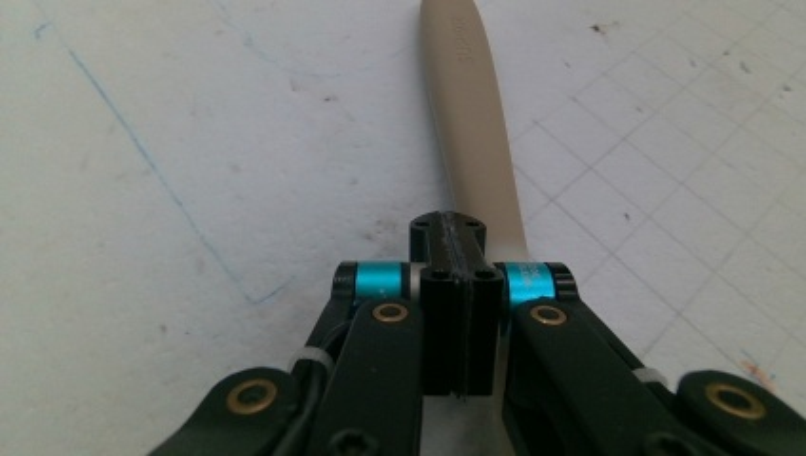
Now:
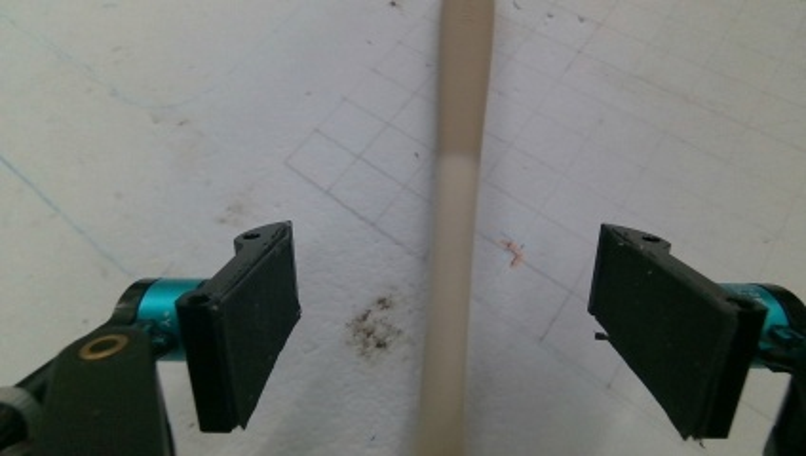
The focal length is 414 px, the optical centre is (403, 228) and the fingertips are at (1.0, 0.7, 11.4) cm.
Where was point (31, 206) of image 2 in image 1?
[121, 152]
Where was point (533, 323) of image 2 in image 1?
out of view
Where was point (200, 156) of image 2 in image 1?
[347, 146]
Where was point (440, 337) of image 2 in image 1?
out of view
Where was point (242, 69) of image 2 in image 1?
[410, 55]
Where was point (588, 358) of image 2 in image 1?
out of view
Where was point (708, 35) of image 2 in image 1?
out of view
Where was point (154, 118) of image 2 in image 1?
[294, 85]
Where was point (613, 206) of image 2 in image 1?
out of view
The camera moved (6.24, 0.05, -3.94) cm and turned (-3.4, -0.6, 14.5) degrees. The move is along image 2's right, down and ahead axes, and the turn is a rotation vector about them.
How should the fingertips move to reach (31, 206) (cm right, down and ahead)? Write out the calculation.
Match in image 1: (121, 152)
Lens distortion: small
Corrected for the turn = (121, 152) rotated by (3.4, 0.6, -14.5) degrees = (112, 200)
Shift in x = 112 - 31 = 81 px
Pixels from centre = 112 - 403 = -291 px
Depth = (focal length · move right - pixels from centre · move ahead) / shift = (414 · 6.24 - (-291) · (-3.94)) / 81 = (2583.36 - 1146.54) / 81 = 1436.82 / 81 = 17.7 cm
Right of the camera ≈ -16.1 cm
Down from the camera ≈ -0.9 cm
Offset = (right, down, depth) - fingertips = (-16.1, -0.9, 17.7) - (1.0, 0.7, 11.4) = (-17.1, -1.6, 6.3) cm
Would the fingertips close on that exact spot? no
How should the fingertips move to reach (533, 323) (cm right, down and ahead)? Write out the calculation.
Match in image 1: out of view, so can't triangulate
Estimated depth ≈ 13.8 cm
Right of the camera = (x - centre x) · depth / focal length = (533 - 403) · 13.8 / 414 = 4.3 cm
Down from the camera = (y - centre y) · depth / focal length = (323 - 228) · 13.8 / 414 = 3.2 cm
Offset = (right, down, depth) - fingertips = (4.3, 3.2, 13.8) - (1.0, 0.7, 11.4) = (3.3, 2.5, 2.4) cm
Would the fingertips close on that exact spot? no
